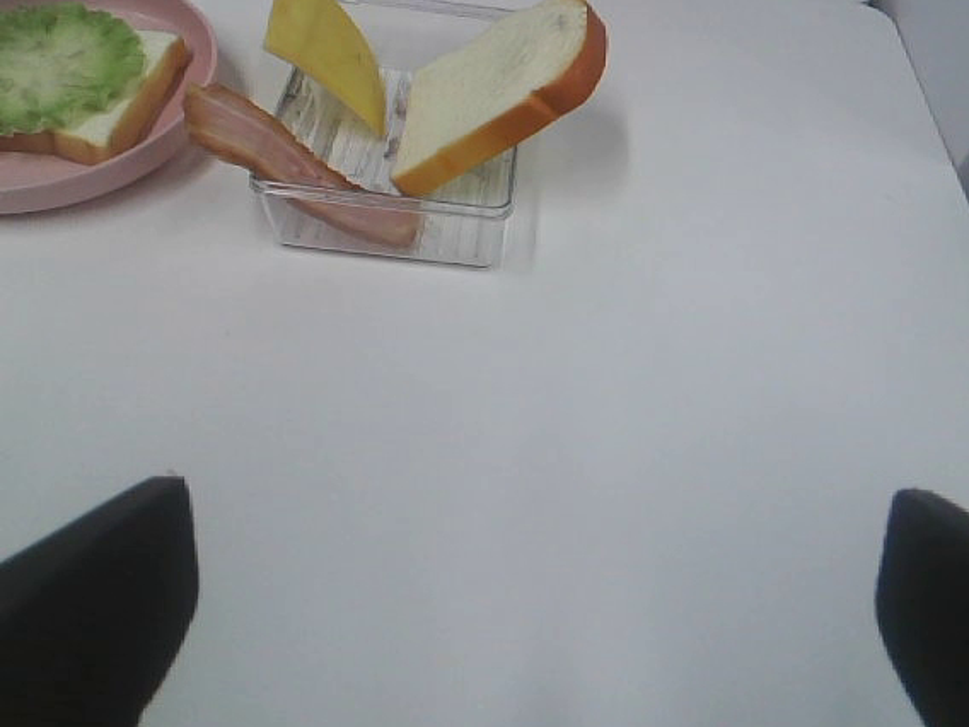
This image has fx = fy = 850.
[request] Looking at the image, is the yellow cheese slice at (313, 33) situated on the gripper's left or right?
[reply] left
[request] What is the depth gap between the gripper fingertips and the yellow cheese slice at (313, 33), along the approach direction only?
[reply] 41.9 centimetres
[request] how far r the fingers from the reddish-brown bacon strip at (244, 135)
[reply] 35.2 centimetres
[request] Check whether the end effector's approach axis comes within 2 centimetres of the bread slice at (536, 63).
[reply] no
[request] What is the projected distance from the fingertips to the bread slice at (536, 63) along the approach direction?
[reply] 36.2 centimetres
